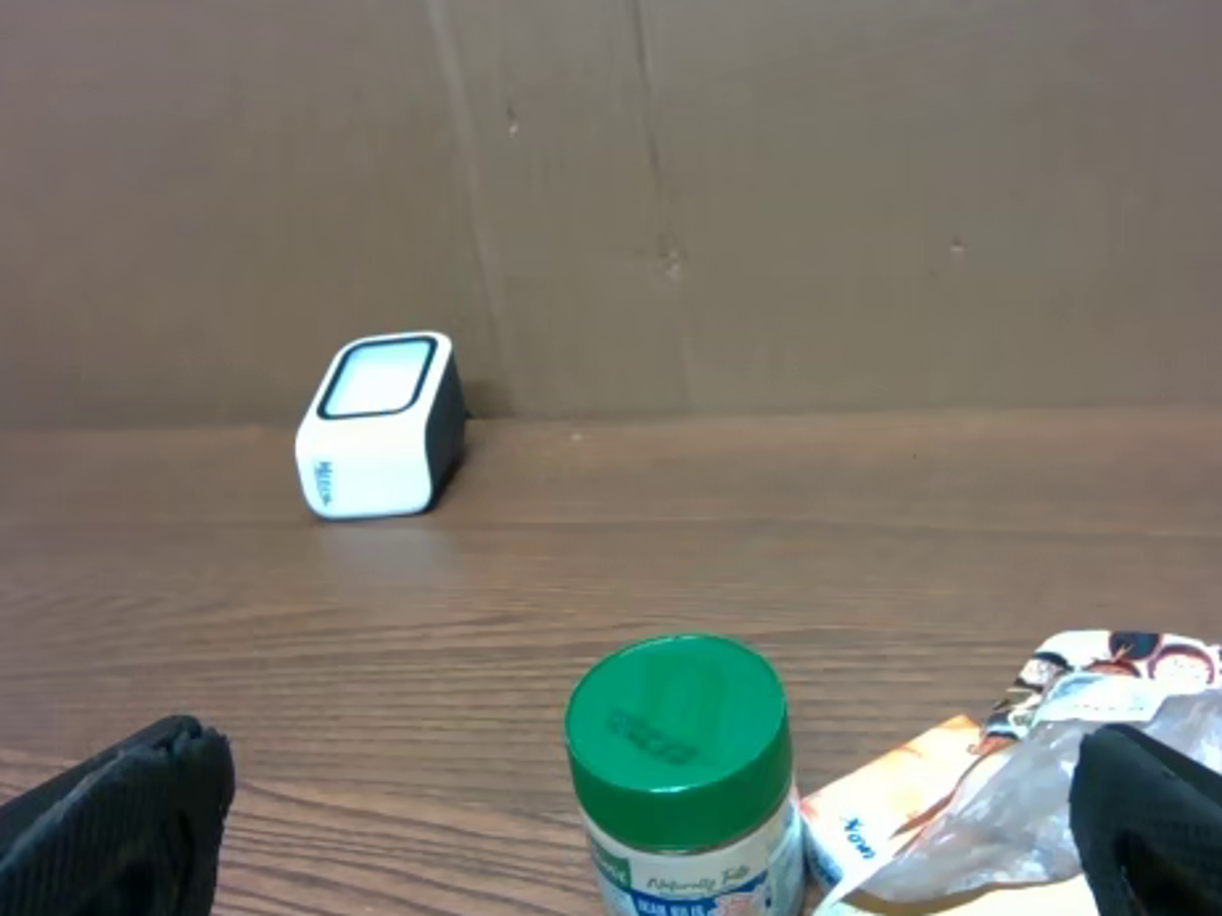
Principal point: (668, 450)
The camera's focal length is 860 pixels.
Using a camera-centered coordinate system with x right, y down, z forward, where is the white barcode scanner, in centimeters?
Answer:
[-18.6, -1.9, 55.6]
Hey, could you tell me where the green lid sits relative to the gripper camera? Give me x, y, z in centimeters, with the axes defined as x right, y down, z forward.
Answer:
[0.2, 8.6, 23.1]
